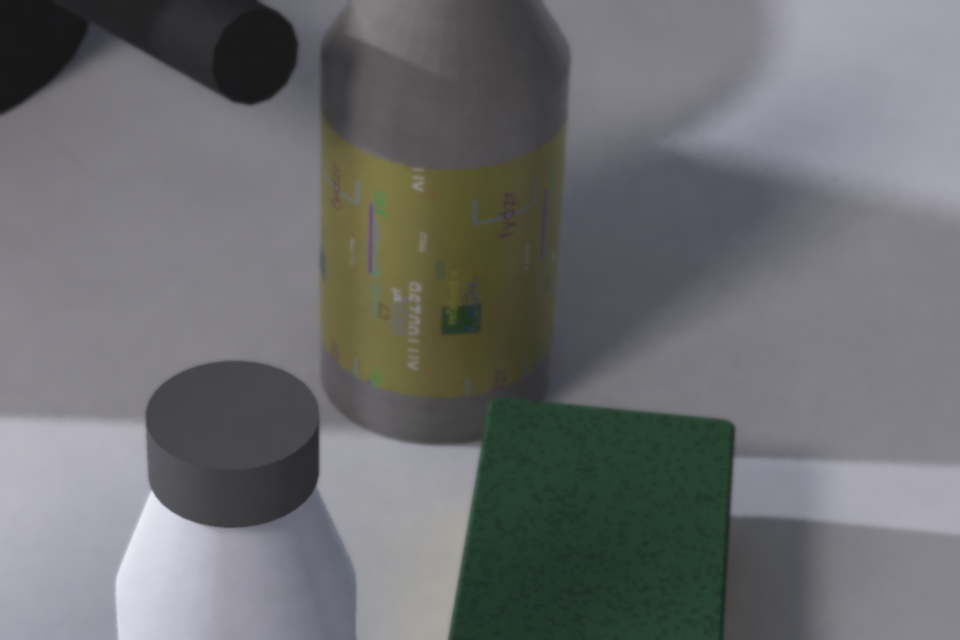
camera-to-pixel [226, 166] distance ... 77.1 cm
true distance pixel [331, 276] to pixel [763, 297] ... 12.8 cm
pixel [314, 466]/pixel [104, 606] farther from lens ... pixel [104, 606]
camera depth of pixel [763, 297] ... 73.1 cm
pixel [652, 636] observed depth ... 57.8 cm
viewer distance to pixel [331, 276] ... 66.6 cm
